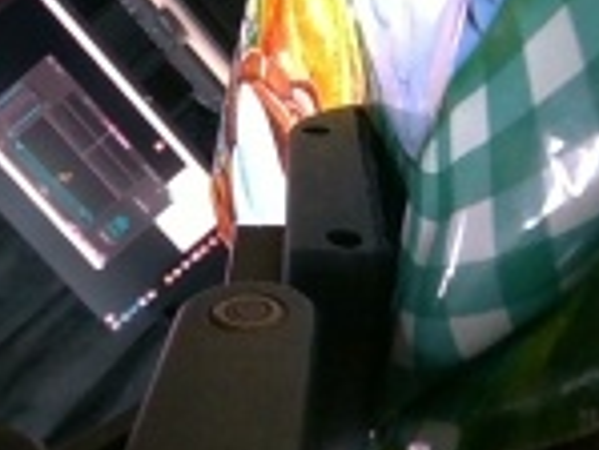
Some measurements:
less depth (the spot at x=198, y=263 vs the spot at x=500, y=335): the spot at x=500, y=335
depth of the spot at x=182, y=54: 1.7 meters
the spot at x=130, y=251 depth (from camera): 2.0 meters
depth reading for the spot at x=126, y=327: 2.0 meters
